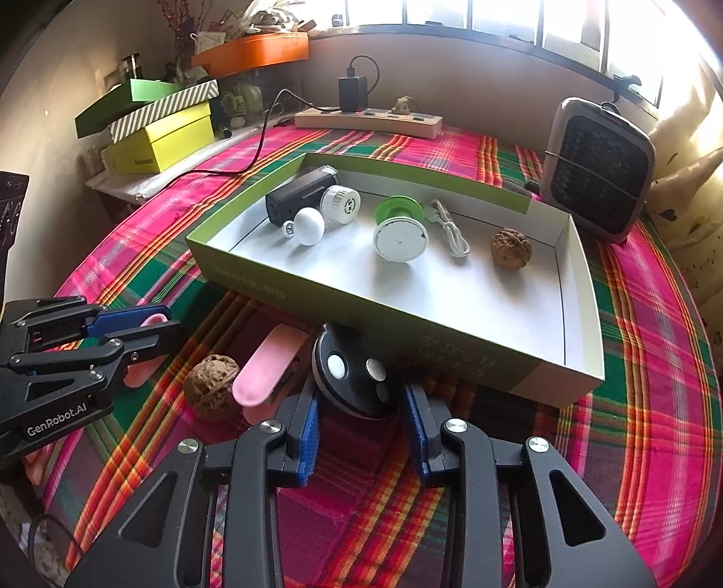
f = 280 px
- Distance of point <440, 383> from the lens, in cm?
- 12.8 cm
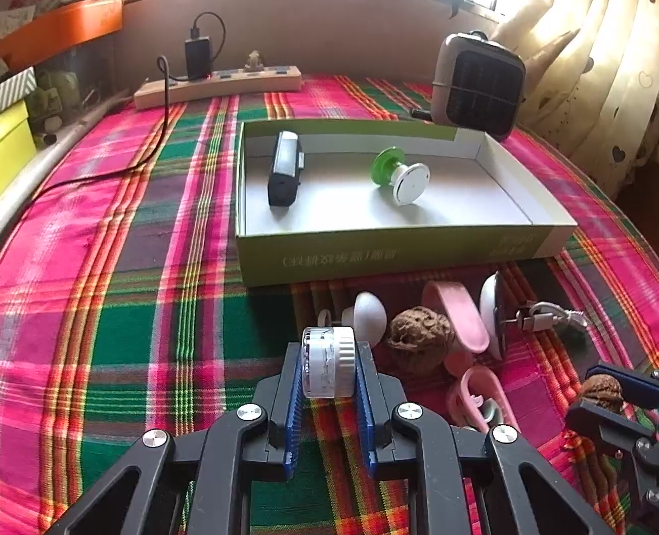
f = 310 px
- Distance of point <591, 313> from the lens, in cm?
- 17.4 cm
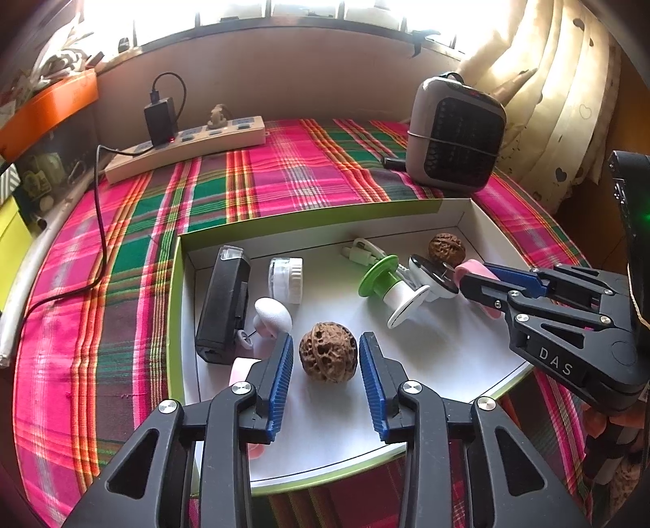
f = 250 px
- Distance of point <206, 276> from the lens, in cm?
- 16.2 cm
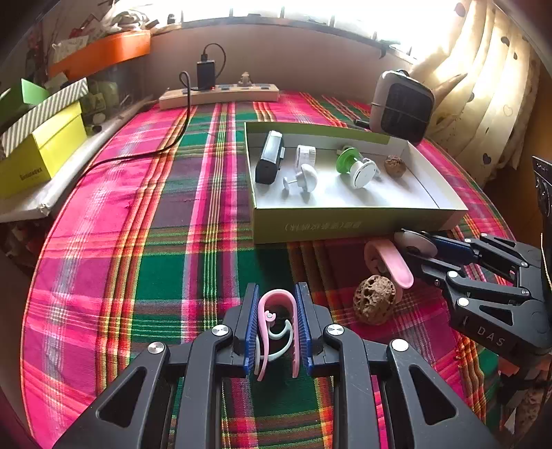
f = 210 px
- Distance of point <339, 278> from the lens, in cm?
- 14.7 cm
